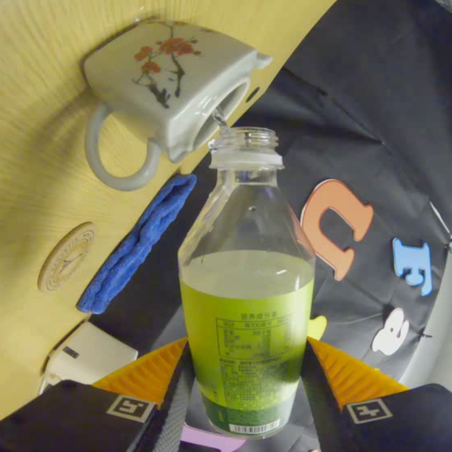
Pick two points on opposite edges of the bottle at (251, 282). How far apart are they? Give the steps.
True size ~ 5.6 cm
Endpoints: (180, 282), (312, 282)
Size in pixels = 312 - 180 = 132 px
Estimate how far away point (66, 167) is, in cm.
13.6
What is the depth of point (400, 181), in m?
1.132
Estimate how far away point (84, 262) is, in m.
0.297
